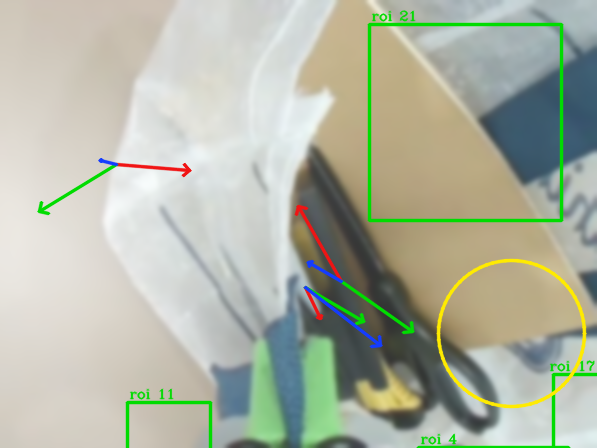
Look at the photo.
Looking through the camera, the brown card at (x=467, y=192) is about 272 mm away.
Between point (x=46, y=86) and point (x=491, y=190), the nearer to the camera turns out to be point (x=491, y=190).
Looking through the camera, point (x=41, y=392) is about 330 mm away.
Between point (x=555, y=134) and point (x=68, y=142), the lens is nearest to point (x=555, y=134).
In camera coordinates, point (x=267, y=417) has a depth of 120 mm.
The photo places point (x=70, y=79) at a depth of 338 mm.
